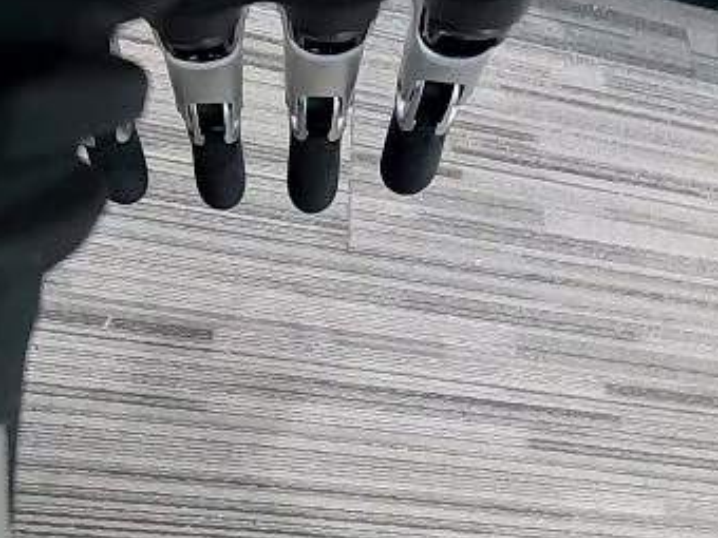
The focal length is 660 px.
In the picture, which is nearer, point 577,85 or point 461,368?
point 461,368

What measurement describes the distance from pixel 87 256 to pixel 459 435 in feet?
1.279

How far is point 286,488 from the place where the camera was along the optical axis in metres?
0.567

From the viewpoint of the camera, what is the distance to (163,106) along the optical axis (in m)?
0.694

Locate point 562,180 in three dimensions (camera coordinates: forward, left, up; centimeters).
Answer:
(82.3, -22.7, 9.6)

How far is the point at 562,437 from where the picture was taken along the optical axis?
2.222 feet

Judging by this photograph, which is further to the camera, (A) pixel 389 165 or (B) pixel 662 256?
(B) pixel 662 256

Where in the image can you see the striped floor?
[567,406]

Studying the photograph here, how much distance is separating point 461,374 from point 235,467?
0.801ft

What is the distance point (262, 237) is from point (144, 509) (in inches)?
11.26

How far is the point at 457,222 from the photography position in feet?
2.459

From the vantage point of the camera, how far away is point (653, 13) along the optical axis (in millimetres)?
994

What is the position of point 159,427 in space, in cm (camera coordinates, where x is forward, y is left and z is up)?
(55.6, 17.4, -13.8)

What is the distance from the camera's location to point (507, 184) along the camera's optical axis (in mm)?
795

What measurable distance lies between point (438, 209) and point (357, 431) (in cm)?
26.6

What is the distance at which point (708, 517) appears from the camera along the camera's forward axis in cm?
69.1

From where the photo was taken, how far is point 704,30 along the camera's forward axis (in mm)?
1011

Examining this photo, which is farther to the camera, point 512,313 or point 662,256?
point 662,256
